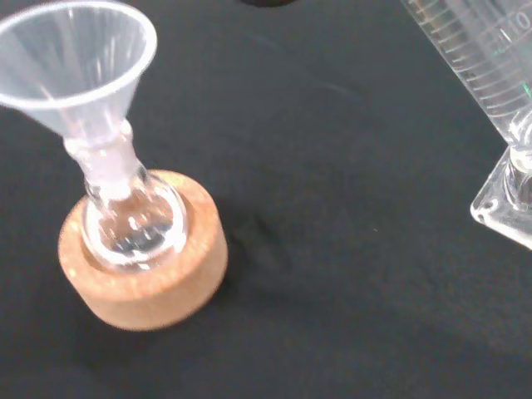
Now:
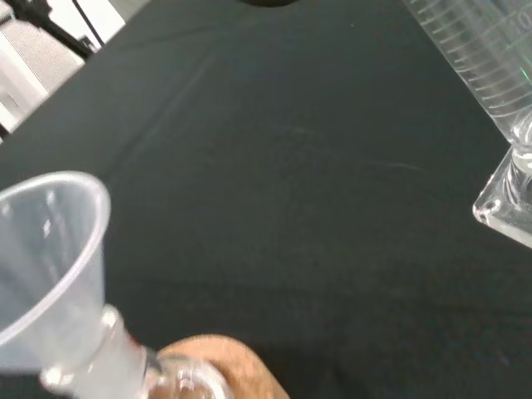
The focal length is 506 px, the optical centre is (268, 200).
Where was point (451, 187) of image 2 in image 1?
[373, 112]
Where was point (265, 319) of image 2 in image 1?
[210, 177]
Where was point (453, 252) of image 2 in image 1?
[363, 157]
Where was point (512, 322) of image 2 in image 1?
[391, 209]
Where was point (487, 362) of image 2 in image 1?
[368, 230]
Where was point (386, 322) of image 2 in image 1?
[304, 195]
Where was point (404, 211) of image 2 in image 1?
[334, 122]
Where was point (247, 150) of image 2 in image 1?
[211, 41]
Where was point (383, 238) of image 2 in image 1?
[314, 138]
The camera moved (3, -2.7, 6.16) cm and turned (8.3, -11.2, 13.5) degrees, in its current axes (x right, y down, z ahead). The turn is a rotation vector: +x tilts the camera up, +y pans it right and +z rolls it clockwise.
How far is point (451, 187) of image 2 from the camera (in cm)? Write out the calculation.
In image 1: (373, 112)
Lens distortion: small
With the camera's turn undone = (373, 112) rotated by (-8.3, 11.2, -13.5) degrees = (462, 148)
Parallax in y = 148 - 187 = -39 px
Pixels from centre = 148 - 200 = -52 px
Depth = (focal length * move down - pixels from centre * move ahead) / parallax = (506 * (-2.7) - (-52) * 6.16) / (-39) = (-1366.2 - (-320.32)) / (-39) = -1045.88 / (-39) = 26.8 cm
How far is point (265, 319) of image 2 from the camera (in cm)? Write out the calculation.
In image 1: (210, 177)
Lens distortion: small
With the camera's turn undone = (210, 177) rotated by (-8.3, 11.2, -13.5) degrees = (313, 253)
Parallax in y = 253 - 319 = -66 px
Pixels from centre = 253 - 200 = 53 px
Depth = (focal length * move down - pixels from centre * move ahead) / parallax = (506 * (-2.7) - 53 * 6.16) / (-66) = (-1366.2 - 326.48) / (-66) = -1692.68 / (-66) = 25.6 cm
